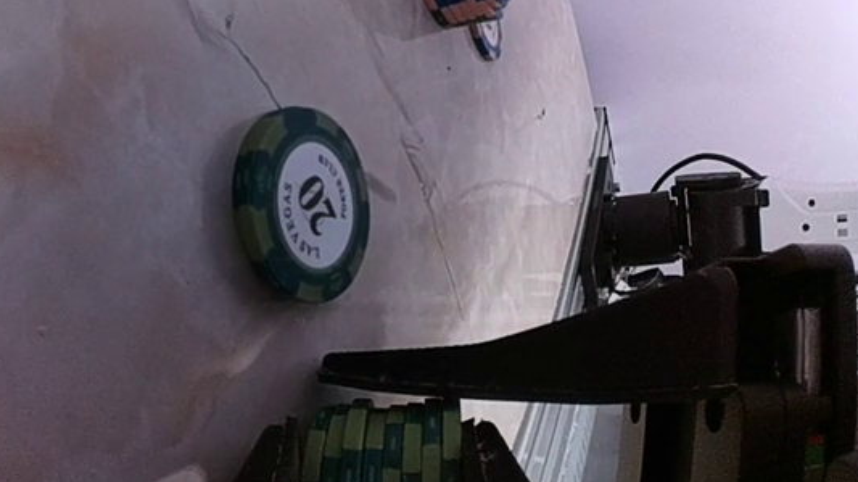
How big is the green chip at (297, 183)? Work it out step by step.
Physical size: about 3.9 cm
Edge pixels: (286, 108), (316, 302)
Apparent size = sqrt((316 - 286)^2 + (302 - 108)^2) = 196 px
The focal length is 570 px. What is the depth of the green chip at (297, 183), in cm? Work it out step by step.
Depth = focal length * physical size / apparent size = 570 * 3.9 / 196 = 11.3 cm
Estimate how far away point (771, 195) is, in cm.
38.2
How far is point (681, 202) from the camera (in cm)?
41.0
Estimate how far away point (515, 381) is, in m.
0.089
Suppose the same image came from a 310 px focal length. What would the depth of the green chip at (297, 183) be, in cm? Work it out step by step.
Depth = focal length * physical size / apparent size = 310 * 3.9 / 196 = 6.2 cm
